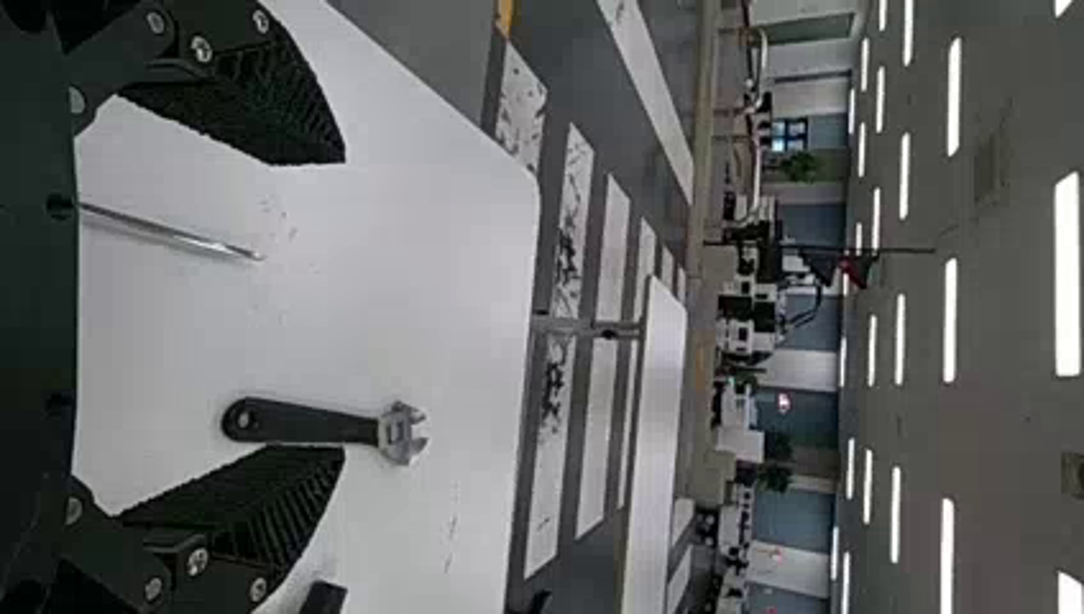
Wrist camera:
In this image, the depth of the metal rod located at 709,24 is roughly 6321 mm.
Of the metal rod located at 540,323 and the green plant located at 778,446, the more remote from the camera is the green plant.
